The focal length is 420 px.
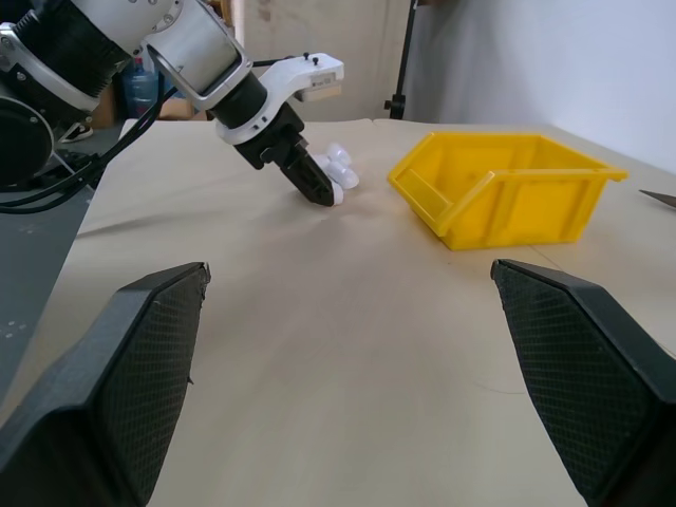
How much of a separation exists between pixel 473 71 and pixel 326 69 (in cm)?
82.5

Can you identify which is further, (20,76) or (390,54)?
(390,54)

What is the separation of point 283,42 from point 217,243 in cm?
75.6

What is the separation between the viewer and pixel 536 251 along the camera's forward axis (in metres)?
0.385

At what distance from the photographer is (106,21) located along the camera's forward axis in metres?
0.259

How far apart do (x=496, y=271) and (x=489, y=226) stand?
0.932ft

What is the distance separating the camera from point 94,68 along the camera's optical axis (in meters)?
0.274

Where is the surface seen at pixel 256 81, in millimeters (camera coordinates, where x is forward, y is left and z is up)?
(335, 62, 137)

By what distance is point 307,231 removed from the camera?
1.273 feet

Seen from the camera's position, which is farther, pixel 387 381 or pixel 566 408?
pixel 387 381

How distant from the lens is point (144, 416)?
0.218ft

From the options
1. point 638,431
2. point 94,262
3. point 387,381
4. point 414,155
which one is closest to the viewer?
point 638,431

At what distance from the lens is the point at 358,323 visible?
0.922 ft

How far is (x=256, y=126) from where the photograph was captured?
0.345 meters

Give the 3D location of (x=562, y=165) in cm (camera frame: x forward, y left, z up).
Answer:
(43.1, -24.1, 8.9)

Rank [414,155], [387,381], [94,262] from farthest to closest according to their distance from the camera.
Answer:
[414,155] > [94,262] > [387,381]

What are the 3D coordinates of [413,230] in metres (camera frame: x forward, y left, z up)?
(0.404, -0.079, 0.019)

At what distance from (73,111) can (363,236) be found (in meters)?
0.247

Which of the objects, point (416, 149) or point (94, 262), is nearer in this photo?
point (94, 262)

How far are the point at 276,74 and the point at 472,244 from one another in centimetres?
22.7

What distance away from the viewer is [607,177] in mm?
369

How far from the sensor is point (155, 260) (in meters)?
0.329

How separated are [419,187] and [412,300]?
132 mm
